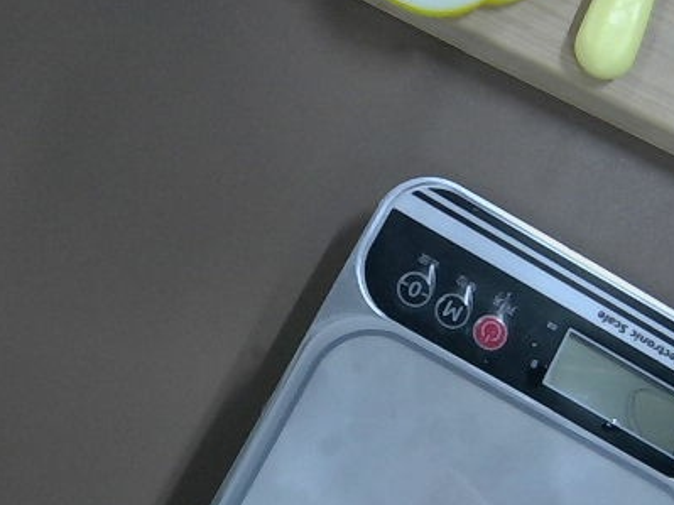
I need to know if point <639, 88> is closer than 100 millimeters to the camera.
No
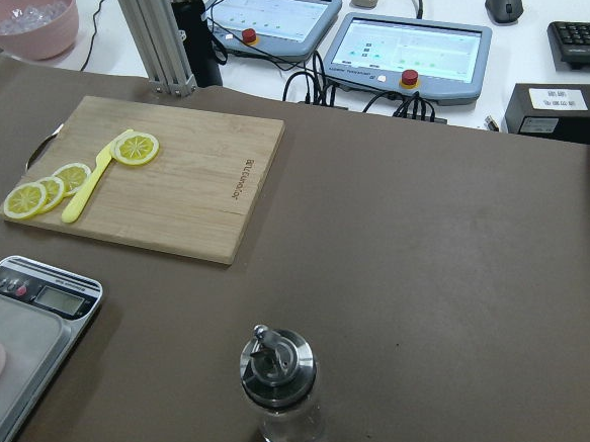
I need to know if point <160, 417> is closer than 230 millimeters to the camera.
No
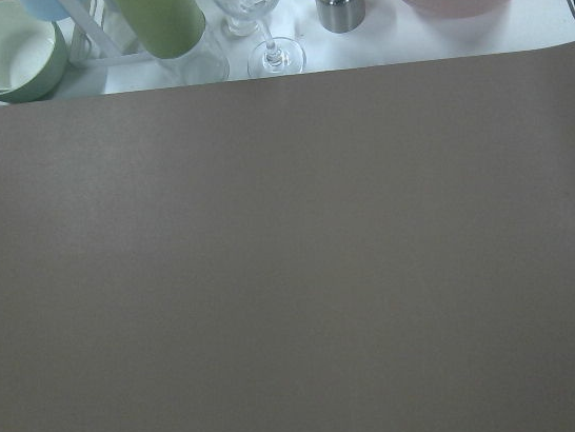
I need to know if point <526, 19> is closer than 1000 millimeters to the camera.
Yes
